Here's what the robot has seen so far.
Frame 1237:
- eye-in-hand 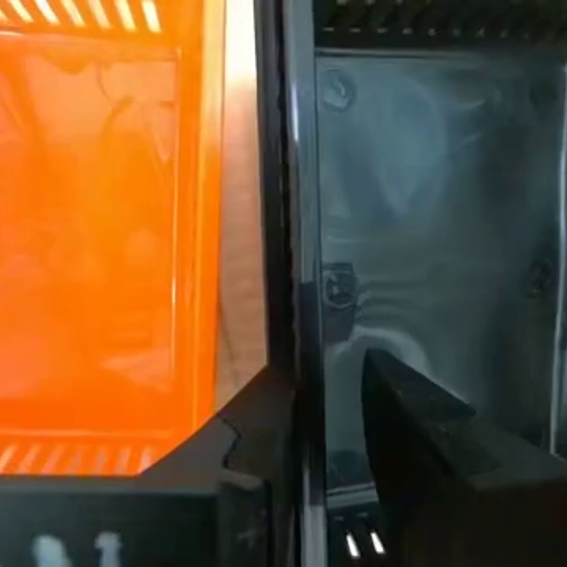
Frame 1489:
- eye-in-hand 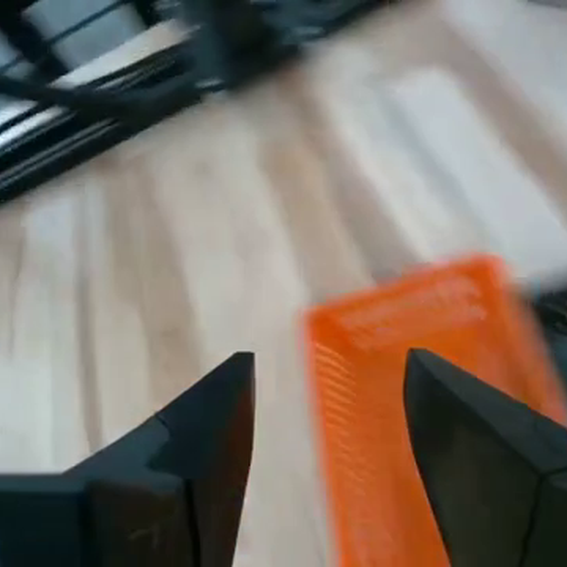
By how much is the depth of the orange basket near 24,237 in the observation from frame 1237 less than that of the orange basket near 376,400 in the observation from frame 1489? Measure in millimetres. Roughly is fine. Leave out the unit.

152

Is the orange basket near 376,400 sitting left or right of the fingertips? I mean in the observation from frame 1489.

right

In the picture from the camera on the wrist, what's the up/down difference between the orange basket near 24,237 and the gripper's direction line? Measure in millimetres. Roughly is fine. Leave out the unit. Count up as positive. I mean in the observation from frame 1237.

+14

